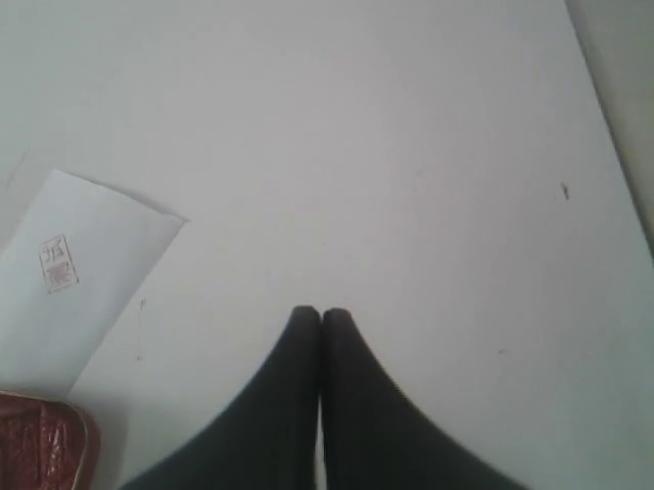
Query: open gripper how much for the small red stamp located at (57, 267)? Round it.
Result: approx. 0.02 meters
